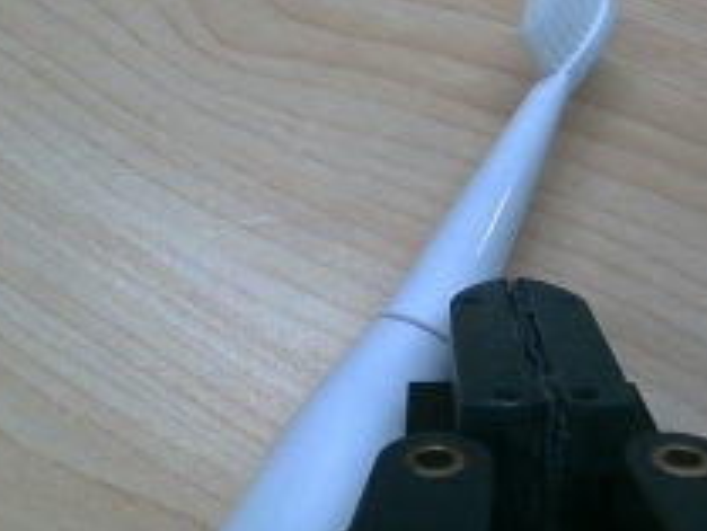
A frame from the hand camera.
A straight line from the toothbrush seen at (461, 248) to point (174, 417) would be 5.5cm long.
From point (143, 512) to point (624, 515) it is 7.9cm.
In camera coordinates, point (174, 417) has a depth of 12.4cm.
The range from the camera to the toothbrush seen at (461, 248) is 10.9cm.
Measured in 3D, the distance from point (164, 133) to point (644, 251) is 9.7cm.
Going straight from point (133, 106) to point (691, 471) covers 13.3cm.
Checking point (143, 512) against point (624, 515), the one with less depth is point (624, 515).
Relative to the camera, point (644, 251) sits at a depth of 12.6cm.
